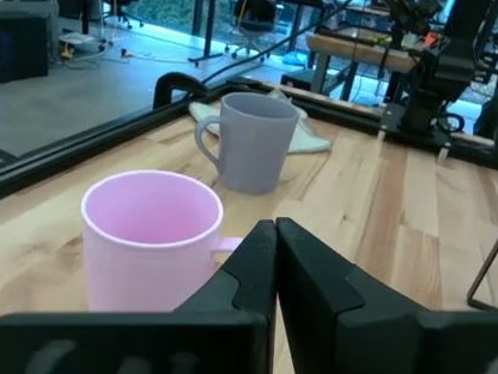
Question: Which side of the fingers is the handle at pixel (213,120) on, and how far over?
Answer: left by 0.038m

Question: Quick one: fingertip distance to the pink mug at pixel (152,211)?
Answer: around 0.185m

Question: What distance along the pointing axis separates the jaws from the handle at pixel (213,120)?
Answer: around 0.326m

